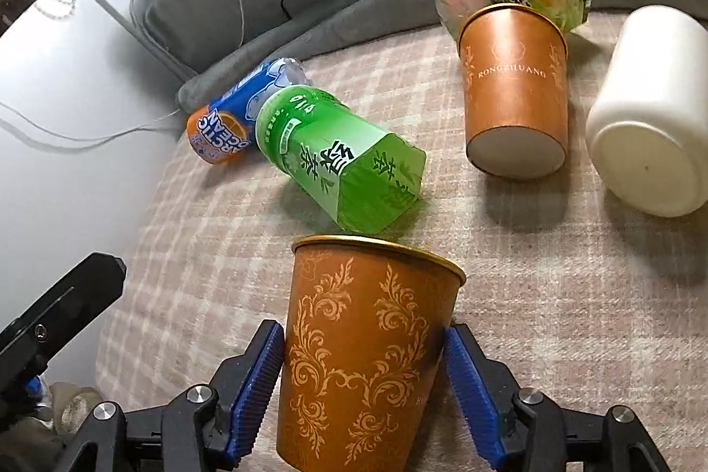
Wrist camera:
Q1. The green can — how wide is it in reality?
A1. It measures about 5.2 cm.

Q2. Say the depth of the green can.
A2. It's roughly 16.3 cm from the lens.

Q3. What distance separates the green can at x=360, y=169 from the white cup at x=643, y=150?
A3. Roughly 13.2 cm in a straight line.

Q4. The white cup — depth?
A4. Approximately 9.6 cm.

